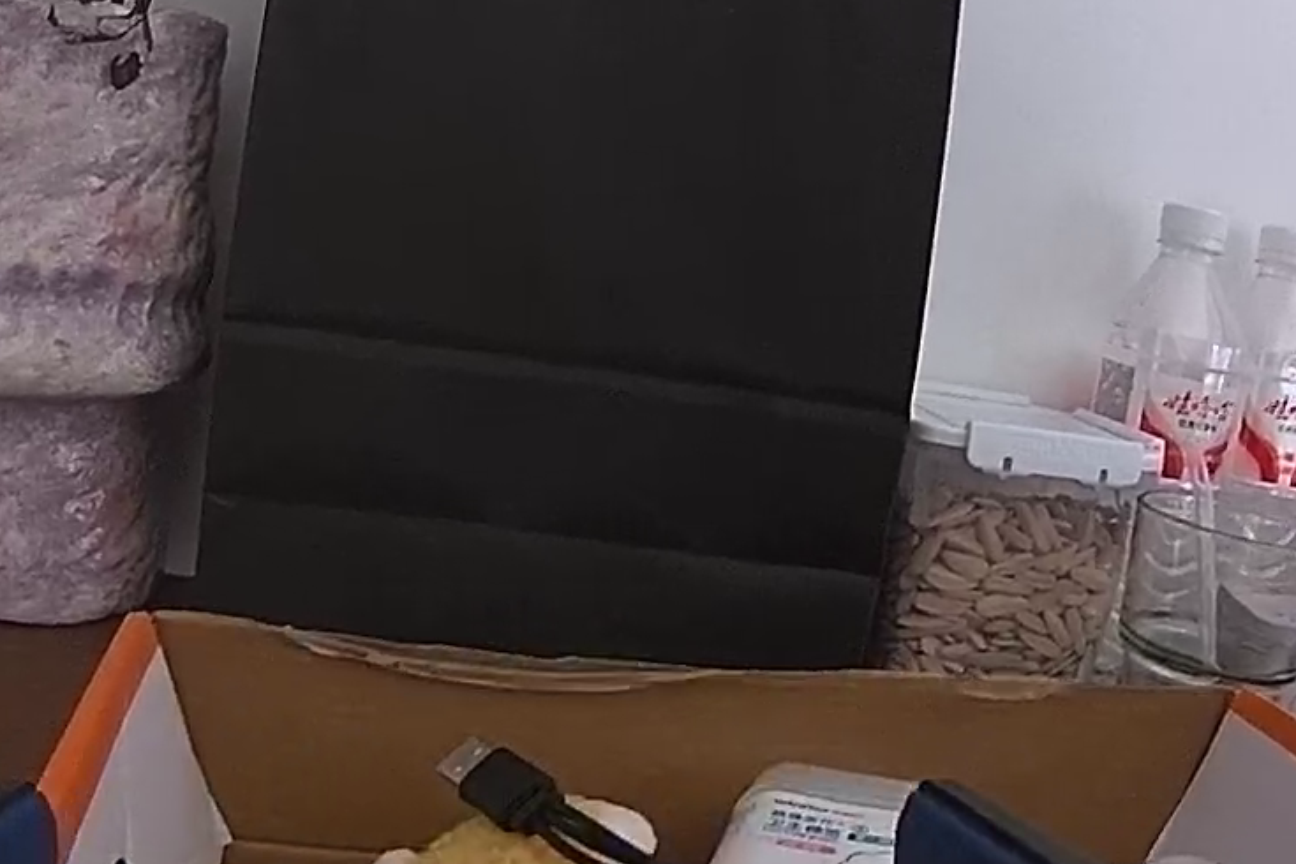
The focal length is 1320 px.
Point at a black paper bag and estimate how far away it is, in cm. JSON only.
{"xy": [600, 133], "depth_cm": 45.9}
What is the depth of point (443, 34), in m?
0.456
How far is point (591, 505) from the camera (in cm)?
48.1
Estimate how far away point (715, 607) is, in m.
0.483
